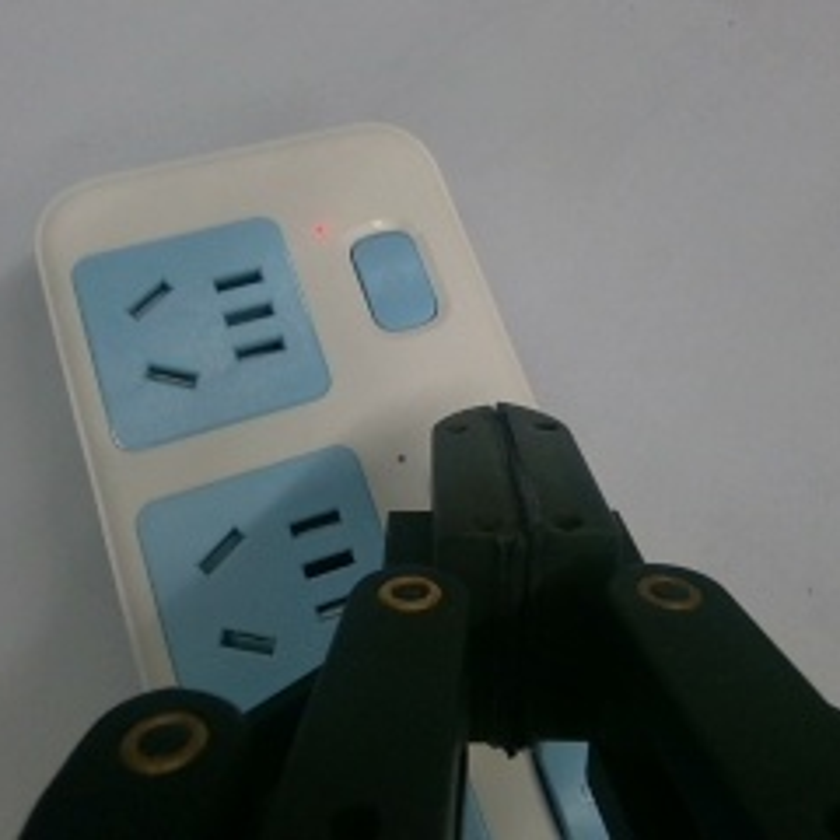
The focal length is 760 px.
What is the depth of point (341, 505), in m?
0.117
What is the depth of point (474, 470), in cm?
8.7
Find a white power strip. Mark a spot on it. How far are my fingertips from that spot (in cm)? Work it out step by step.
Where the fingertips would meet: pixel (488, 470), depth ≈ 11.4 cm
White power strip: pixel (278, 323), depth ≈ 12.3 cm
Forward = object depth − fingertip depth = 12.3 − 11.4 = 0.9 cm
Right of the fingertips ≈ -3.3 cm
Down from the fingertips ≈ -2.3 cm
Total distance = √(forward² + right² + down²) = √(0.9² + (-3.3)² + (-2.3)²) = 4.1 cm
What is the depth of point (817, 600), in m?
0.155
